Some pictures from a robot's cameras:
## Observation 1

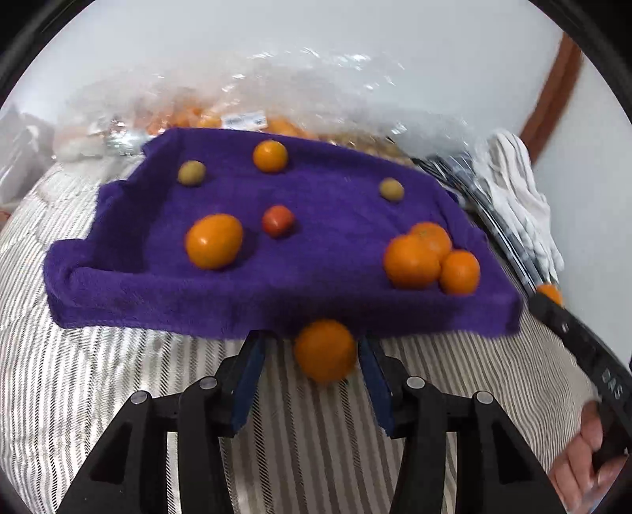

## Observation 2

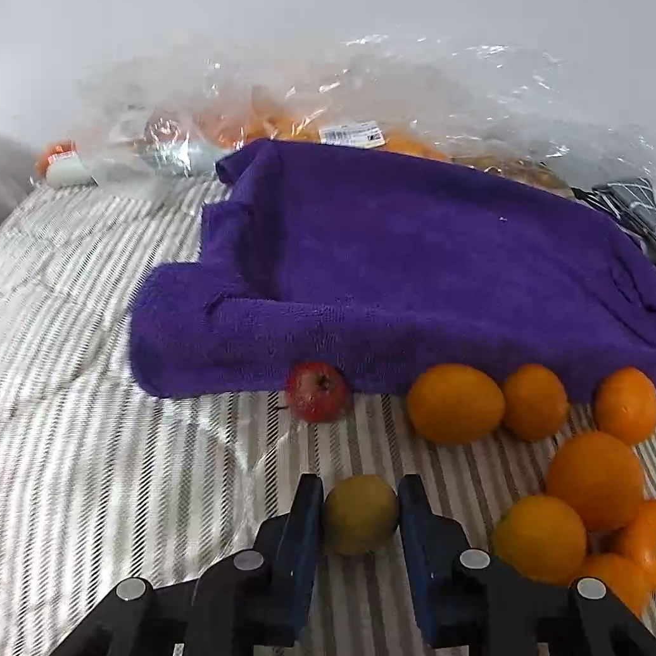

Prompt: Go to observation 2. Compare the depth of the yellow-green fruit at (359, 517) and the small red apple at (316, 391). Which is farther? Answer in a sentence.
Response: Of the yellow-green fruit at (359, 517) and the small red apple at (316, 391), the camera is farther from the small red apple.

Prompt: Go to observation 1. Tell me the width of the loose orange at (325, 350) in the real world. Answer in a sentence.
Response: A gripper closing on the loose orange at (325, 350) needs an opening of about 3.0 centimetres.

